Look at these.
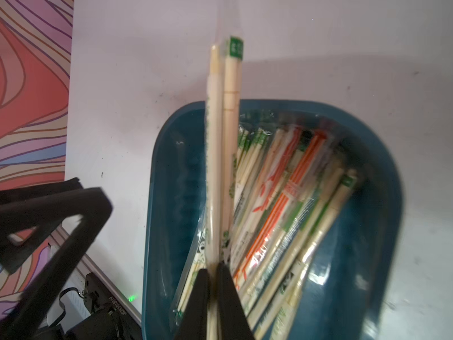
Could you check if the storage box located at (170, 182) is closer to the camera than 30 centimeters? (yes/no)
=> Yes.
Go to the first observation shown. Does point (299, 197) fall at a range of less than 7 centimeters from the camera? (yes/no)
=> No.
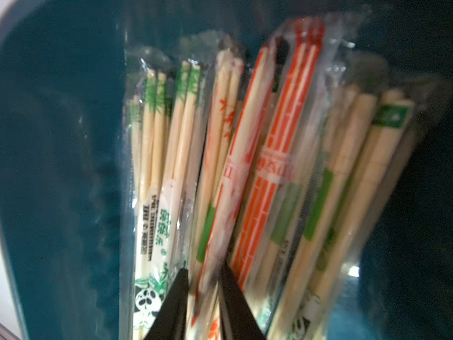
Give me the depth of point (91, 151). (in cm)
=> 10.4
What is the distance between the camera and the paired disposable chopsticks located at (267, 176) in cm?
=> 7.7
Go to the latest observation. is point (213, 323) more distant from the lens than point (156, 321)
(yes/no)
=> Yes.
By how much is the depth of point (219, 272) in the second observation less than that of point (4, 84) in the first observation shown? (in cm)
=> 24.0
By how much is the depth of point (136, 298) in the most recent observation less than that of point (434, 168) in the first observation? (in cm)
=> 2.3
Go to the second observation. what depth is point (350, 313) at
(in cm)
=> 9.3
